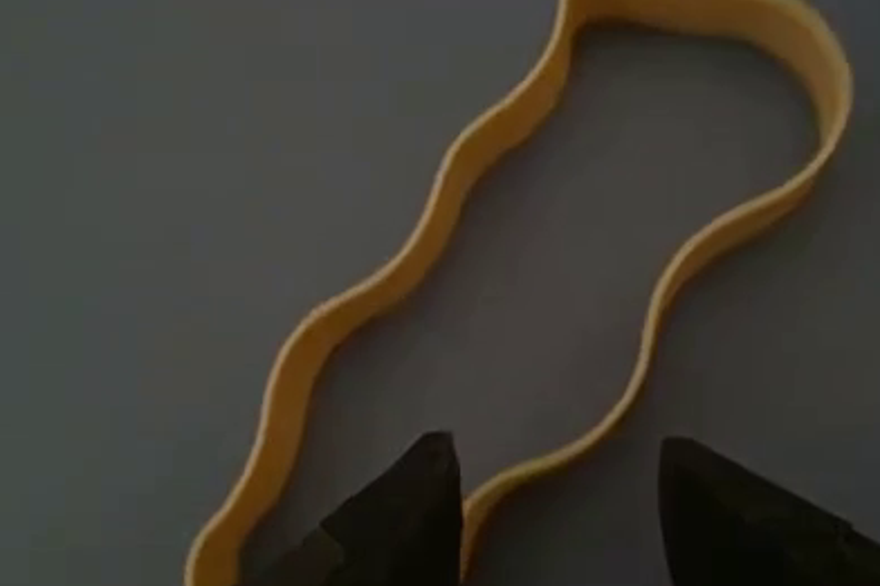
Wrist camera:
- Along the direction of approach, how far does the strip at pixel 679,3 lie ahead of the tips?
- Approximately 5.6 centimetres.
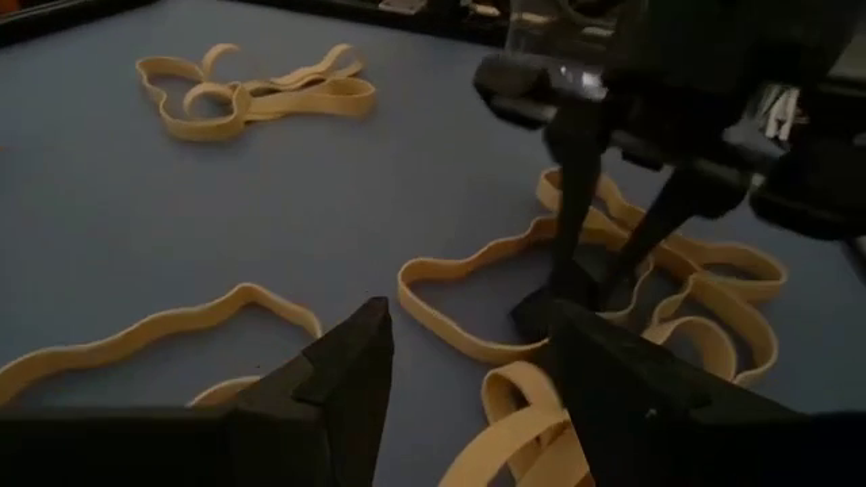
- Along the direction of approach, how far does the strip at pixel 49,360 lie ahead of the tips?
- Approximately 5.2 centimetres.
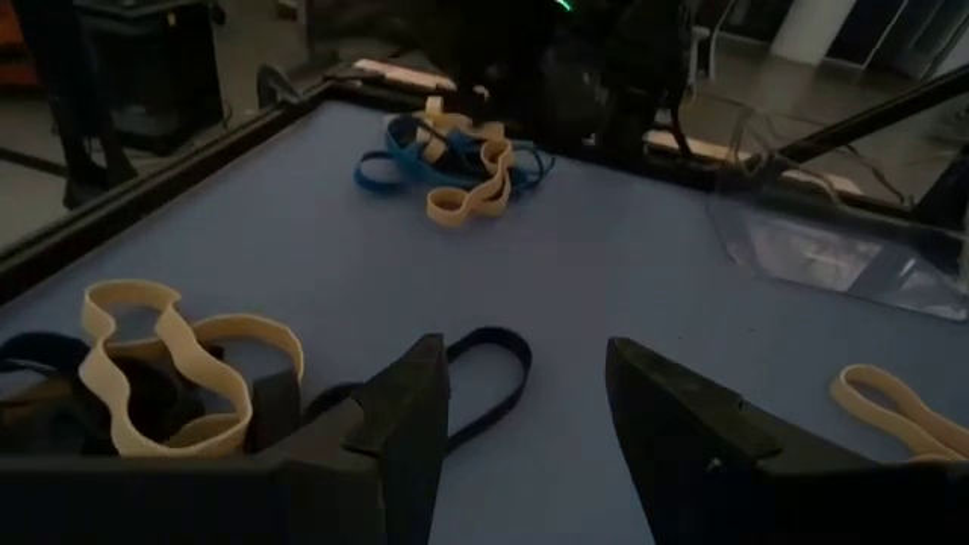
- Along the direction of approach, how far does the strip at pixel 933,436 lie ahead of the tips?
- Approximately 17.0 centimetres.
